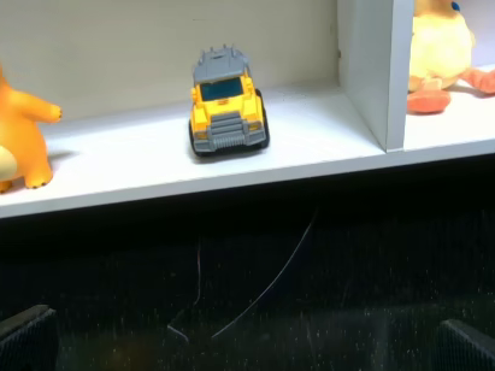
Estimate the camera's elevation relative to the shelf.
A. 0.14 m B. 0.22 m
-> A
